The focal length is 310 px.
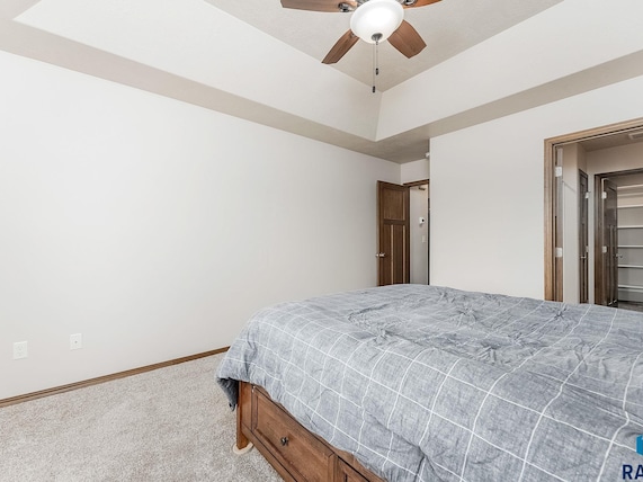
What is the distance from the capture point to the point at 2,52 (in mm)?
2084

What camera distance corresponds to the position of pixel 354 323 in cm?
140

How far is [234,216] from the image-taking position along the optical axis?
3245mm

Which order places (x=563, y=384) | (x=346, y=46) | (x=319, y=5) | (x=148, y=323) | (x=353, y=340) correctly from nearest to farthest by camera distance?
(x=563, y=384) → (x=353, y=340) → (x=319, y=5) → (x=346, y=46) → (x=148, y=323)

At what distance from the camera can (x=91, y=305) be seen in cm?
241

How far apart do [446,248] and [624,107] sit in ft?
6.42

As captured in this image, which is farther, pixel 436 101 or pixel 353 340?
pixel 436 101

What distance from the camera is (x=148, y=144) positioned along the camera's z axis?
2.69m

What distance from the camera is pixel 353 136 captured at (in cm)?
383

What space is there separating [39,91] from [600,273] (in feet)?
22.4

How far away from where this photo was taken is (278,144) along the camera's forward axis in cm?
361

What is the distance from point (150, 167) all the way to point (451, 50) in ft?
9.59

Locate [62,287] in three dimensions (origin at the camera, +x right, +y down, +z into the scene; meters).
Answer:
(-2.00, 0.36, 2.30)

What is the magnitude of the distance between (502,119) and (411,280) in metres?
2.90

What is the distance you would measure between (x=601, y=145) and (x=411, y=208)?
8.76 ft

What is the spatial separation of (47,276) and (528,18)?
13.8ft

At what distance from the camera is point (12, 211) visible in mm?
2113

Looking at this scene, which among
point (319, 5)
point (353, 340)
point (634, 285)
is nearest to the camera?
point (353, 340)

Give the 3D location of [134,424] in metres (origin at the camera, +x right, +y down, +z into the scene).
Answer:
(-1.15, 1.12, 1.85)

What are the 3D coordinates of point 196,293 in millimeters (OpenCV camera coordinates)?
(-1233, 515, 2977)

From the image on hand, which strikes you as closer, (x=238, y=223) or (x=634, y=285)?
(x=238, y=223)

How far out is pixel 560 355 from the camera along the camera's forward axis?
3.57 feet
